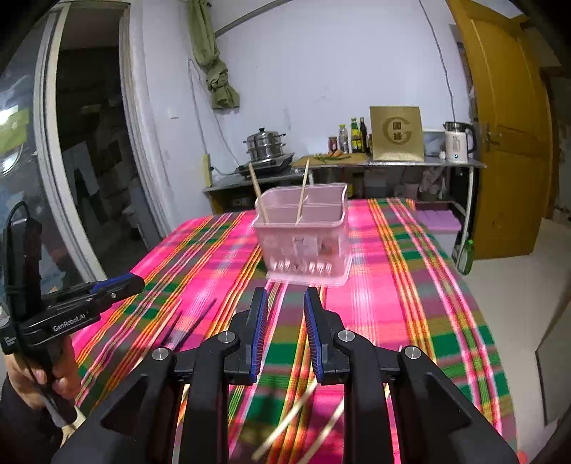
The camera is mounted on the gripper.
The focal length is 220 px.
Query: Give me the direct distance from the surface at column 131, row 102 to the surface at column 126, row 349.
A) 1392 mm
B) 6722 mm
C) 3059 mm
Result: A
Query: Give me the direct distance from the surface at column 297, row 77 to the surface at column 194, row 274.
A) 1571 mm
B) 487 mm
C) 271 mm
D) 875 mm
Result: A
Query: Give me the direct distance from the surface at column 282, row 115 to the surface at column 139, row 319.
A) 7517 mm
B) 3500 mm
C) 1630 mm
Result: C
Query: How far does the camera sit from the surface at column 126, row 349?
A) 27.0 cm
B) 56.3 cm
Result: A
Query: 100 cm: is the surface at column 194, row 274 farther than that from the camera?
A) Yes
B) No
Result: B
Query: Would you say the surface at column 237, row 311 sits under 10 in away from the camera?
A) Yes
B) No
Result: B
